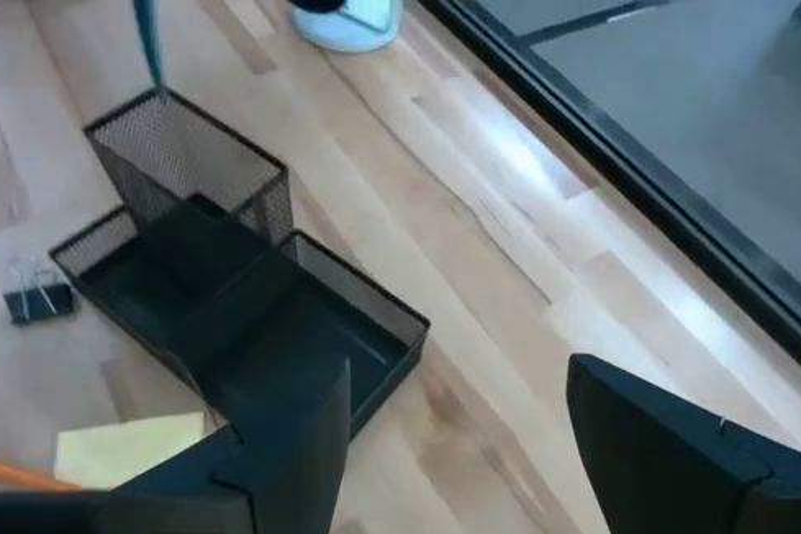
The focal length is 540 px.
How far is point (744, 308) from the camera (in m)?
0.40
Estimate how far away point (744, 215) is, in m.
1.69
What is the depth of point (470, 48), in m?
0.53
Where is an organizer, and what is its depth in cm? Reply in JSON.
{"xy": [238, 300], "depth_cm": 31.0}
